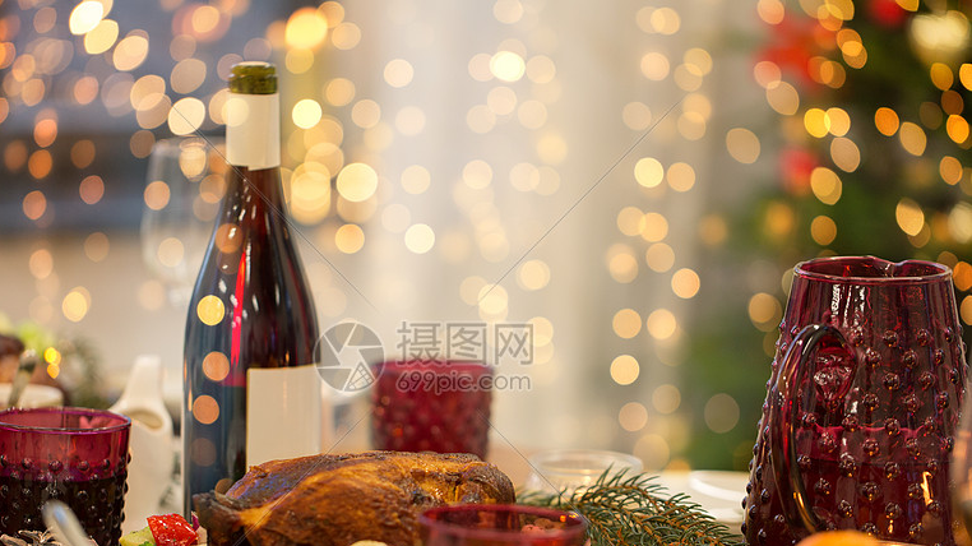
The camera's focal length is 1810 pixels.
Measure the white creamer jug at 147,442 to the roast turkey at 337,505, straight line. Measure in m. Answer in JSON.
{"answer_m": 0.33}
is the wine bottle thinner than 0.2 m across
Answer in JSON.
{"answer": true}
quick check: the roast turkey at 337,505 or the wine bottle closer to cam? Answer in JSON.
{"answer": "roast turkey"}
